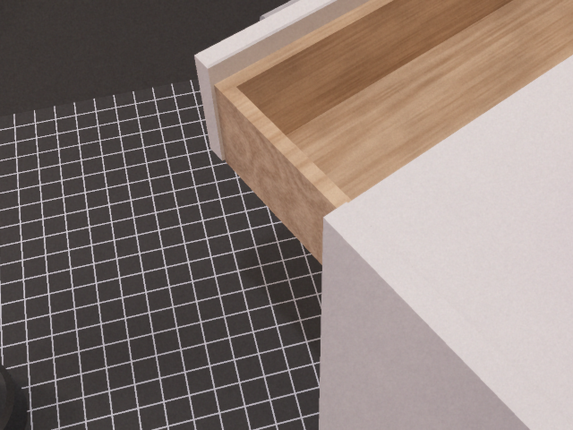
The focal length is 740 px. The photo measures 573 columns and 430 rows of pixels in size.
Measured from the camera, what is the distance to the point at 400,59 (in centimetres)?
45.3

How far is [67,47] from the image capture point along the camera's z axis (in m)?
2.069

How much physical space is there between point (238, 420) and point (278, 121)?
0.760ft

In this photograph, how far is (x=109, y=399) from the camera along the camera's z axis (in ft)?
1.781

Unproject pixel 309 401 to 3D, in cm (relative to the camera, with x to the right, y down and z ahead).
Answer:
(1.7, 13.5, 53.7)

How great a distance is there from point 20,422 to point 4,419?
2.1 centimetres

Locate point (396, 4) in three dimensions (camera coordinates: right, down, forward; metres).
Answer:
(0.061, -0.117, 0.412)

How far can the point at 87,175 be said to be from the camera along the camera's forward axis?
662 millimetres

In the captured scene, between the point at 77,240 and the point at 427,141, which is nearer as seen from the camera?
the point at 427,141

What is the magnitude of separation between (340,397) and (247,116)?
165mm

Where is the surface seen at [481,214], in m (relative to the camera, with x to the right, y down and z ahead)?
(0.077, 0.000, 0.292)

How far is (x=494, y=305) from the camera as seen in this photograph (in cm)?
26.8

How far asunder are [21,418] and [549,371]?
396 mm

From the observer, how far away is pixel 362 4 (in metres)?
0.406

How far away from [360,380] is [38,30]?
1991mm

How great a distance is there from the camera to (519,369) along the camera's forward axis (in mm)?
254

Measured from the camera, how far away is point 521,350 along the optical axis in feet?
0.847

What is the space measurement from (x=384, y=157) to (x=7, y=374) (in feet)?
1.002

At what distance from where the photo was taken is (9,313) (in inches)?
23.06
